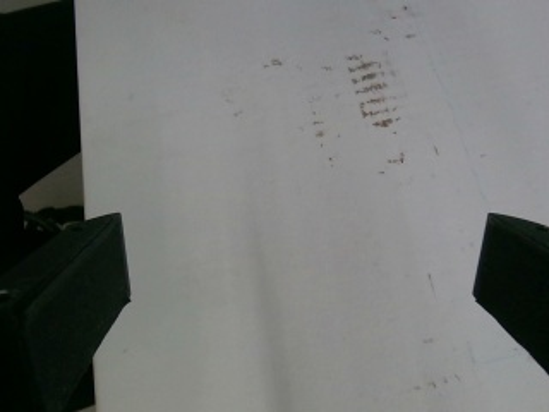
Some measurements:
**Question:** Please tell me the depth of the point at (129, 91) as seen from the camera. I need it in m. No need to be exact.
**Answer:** It's roughly 0.30 m from the lens.

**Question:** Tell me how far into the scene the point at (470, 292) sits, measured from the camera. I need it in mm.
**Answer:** Close to 273 mm.

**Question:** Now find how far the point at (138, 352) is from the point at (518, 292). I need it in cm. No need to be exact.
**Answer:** My estimate is 23 cm.

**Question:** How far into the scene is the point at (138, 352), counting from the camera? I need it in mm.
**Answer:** That's 246 mm.

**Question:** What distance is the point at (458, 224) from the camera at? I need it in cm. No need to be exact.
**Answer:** I'd say 29 cm.

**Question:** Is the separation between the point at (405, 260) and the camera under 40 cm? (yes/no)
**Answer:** yes

